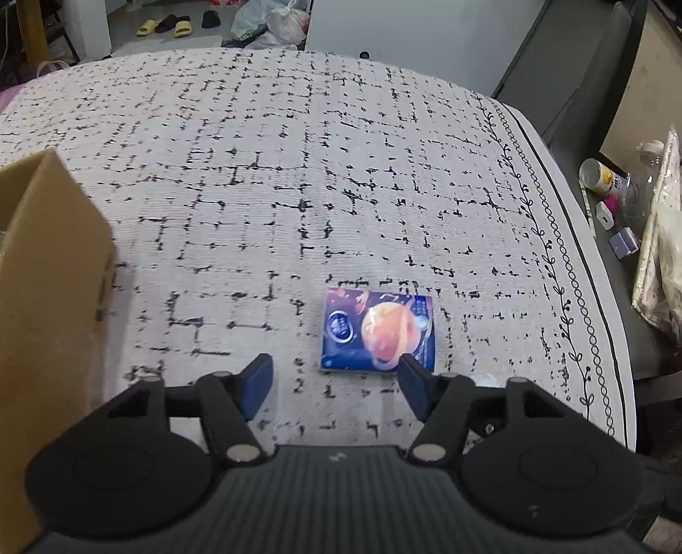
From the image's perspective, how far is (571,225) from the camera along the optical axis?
0.987 ft

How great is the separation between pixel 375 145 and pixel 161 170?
0.204 m

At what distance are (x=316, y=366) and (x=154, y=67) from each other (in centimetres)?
44.6

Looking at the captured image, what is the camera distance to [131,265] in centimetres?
19.3

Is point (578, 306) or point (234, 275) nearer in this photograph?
point (234, 275)

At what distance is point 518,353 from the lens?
0.730ft

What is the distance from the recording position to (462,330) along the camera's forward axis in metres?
0.223

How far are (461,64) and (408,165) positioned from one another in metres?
1.291

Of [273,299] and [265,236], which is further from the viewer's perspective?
[265,236]

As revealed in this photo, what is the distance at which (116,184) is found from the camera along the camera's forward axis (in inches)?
8.68

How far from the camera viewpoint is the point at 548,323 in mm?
240

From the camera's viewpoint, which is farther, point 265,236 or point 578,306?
point 578,306

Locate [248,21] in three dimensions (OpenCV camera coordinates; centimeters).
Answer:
(-40.6, -121.5, 104.6)

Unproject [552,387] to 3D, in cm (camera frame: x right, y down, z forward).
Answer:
(18.2, 8.6, 21.2)

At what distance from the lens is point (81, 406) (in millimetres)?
112

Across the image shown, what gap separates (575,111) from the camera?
1.284 feet

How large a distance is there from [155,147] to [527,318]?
37.3 centimetres

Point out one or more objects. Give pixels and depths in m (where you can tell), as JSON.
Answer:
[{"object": "blue tissue pack", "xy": [378, 335], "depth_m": 0.187}, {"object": "cardboard box", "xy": [47, 298]}]
